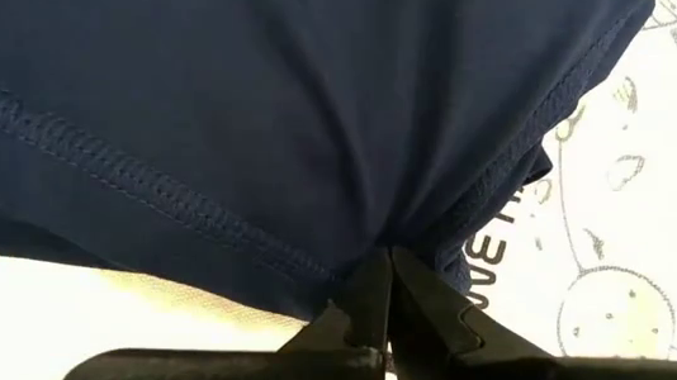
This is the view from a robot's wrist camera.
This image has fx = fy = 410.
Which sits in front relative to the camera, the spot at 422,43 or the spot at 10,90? spot at 10,90
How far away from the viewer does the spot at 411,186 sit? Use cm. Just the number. 11
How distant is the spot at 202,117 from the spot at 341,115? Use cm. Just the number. 3
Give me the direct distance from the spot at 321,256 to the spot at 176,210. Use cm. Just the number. 4
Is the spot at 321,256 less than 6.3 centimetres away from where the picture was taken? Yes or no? No
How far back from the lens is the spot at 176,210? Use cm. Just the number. 9
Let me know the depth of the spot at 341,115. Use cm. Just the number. 10
